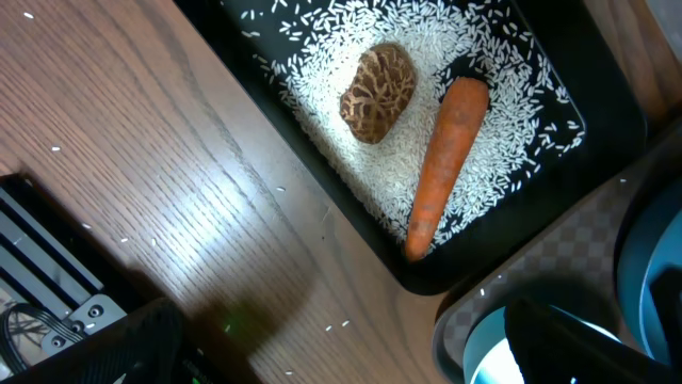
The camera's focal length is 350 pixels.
Which way in the image, up or down, should the robot move the carrot to put it at the black tray at pixel (463, 260)?
down
Centring the carrot horizontally in the frame: does it need to travel right or left?
left
Is the gripper opening of 60 mm too narrow to fit around the carrot? Answer yes or no.
no
Would the black tray at pixel (463, 260) have to shift to the right or to the left to be centred horizontally in the shot?
left
